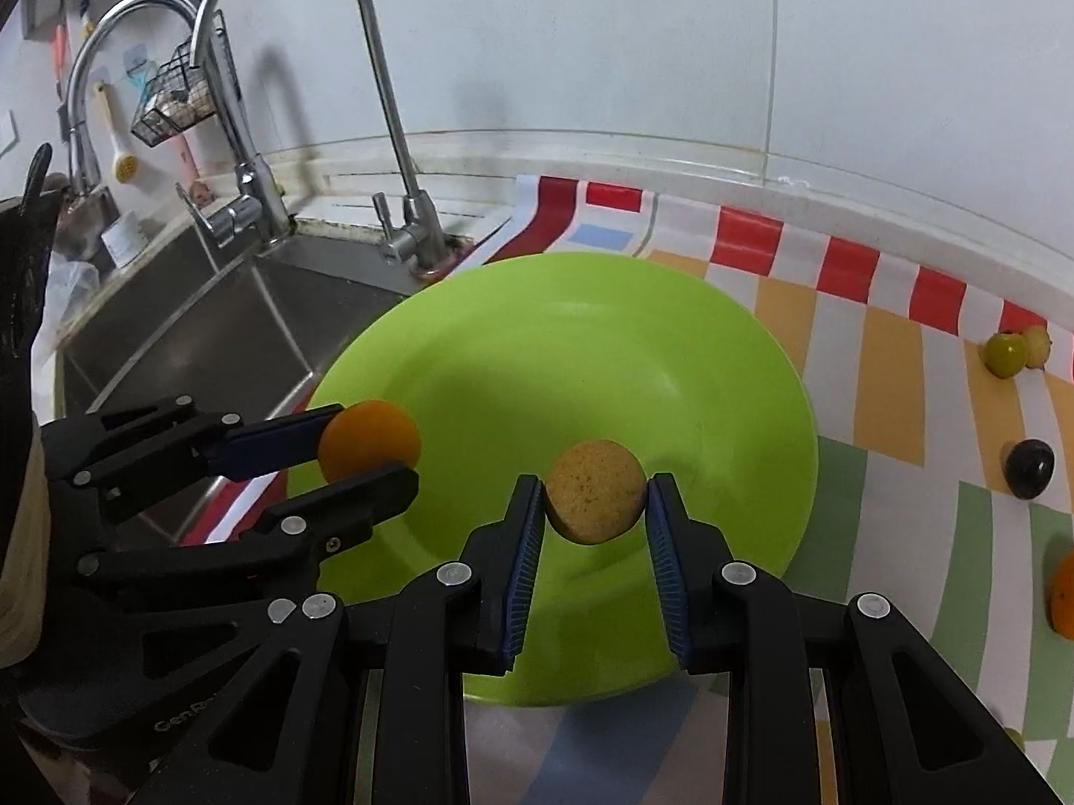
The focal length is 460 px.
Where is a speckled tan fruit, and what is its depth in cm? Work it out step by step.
Pixel: (596, 491)
Endpoints: (592, 439), (601, 544)
Apparent span = sqrt((601 - 592)^2 + (544 - 439)^2) = 105 px
True span ≈ 2.7 cm
Depth = focal length * true span / apparent span = 460 * 2.7 / 105 = 11.8 cm
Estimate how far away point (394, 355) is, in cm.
21.7
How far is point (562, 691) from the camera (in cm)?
10.6
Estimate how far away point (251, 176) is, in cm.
36.1
